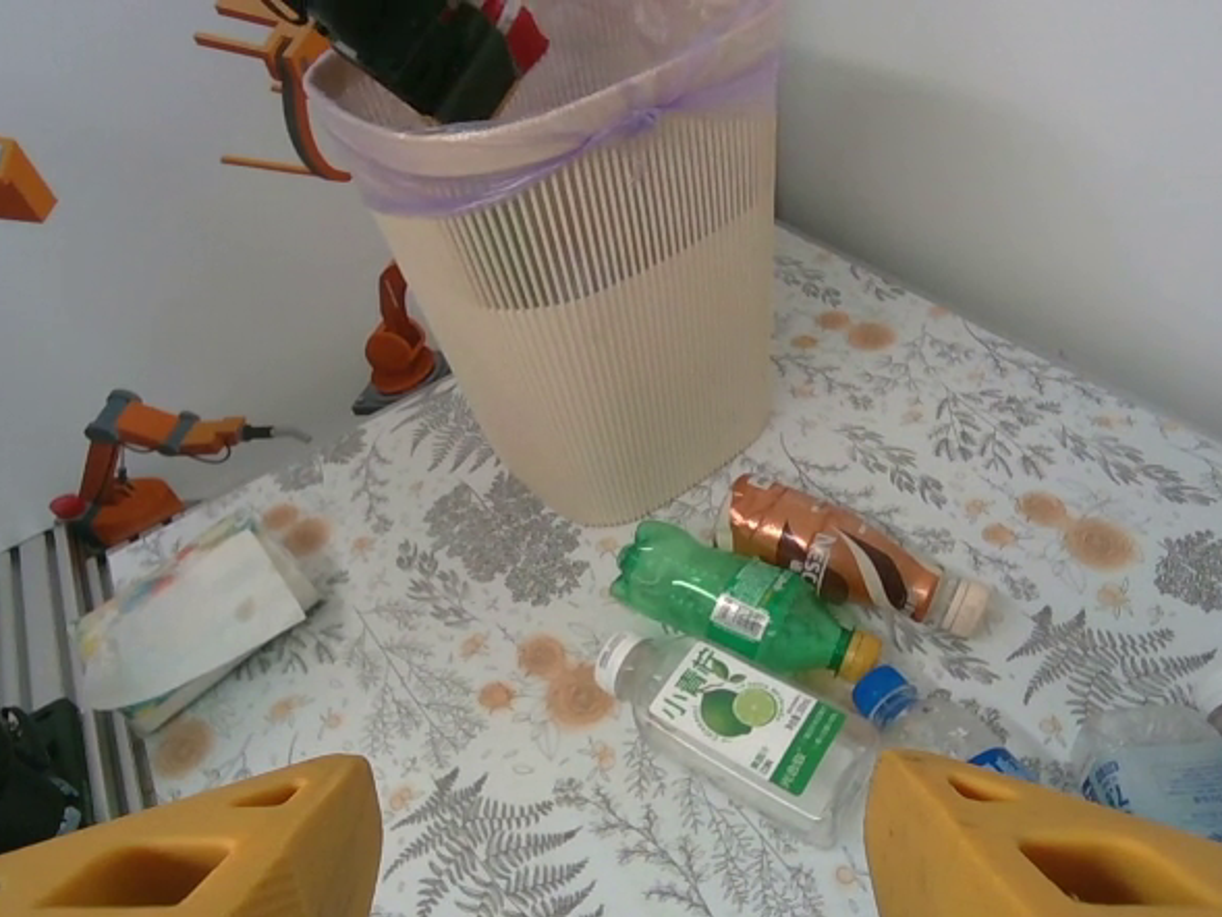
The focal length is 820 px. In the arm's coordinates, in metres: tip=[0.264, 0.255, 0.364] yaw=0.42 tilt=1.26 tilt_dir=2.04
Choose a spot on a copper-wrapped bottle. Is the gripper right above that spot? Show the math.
Copper-wrapped bottle: at (845, 552)
Spot straight below the gripper: below the picture
Error right in the picture ≈ 0.089 m
Error up in the picture ≈ 0.279 m
Picture right, in the arm's axes = (cos(yaw), sin(yaw)) = (cos(0.42), sin(0.42)) = (0.913, 0.408)
Picture up, in the arm's axes = (-sin(yaw), cos(yaw)) = (-0.408, 0.913)
Move = error right · picture right + error up · picture up = 0.089 · (0.913, 0.408) + 0.279 · (-0.408, 0.913) = (-0.033, 0.291) m
Goal = tip + move = (0.264, 0.255) + (-0.033, 0.291) = (0.231, 0.546) m
Distance to move = √((-0.033)² + 0.291²) = 0.293 m
Lined up (within 0.02 m)? 0.293 ≥ 0.02, so no
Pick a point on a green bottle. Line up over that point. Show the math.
Green bottle: at (731, 594)
Spot straight below the gripper: below the picture
Error right in the picture ≈ 0.019 m
Error up in the picture ≈ 0.251 m
Picture right, in the arm's axes = (cos(yaw), sin(yaw)) = (cos(0.42), sin(0.42)) = (0.913, 0.408)
Picture up, in the arm's axes = (-sin(yaw), cos(yaw)) = (-0.408, 0.913)
Move = error right · picture right + error up · picture up = 0.019 · (0.913, 0.408) + 0.251 · (-0.408, 0.913) = (-0.085, 0.237) m
Goal = tip + move = (0.264, 0.255) + (-0.085, 0.237) = (0.179, 0.492) m
Distance to move = √((-0.085)² + 0.237²) = 0.252 m
Lined up before moving (within 0.02 m)? 0.252 ≥ 0.02, so no
